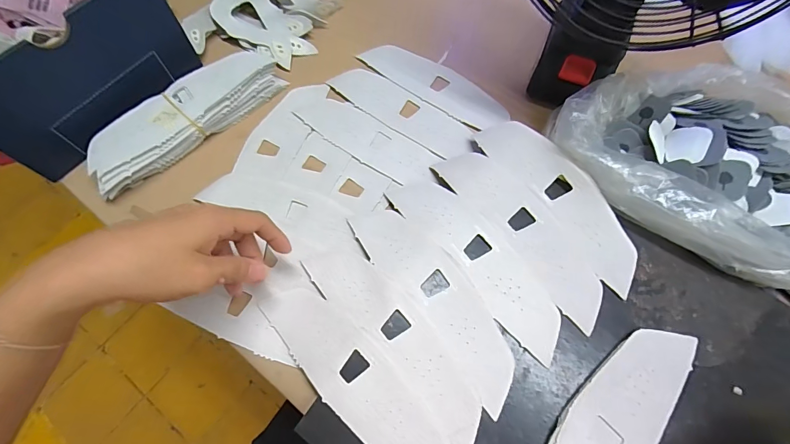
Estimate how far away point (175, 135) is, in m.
0.380
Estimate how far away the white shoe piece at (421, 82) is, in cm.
43.1
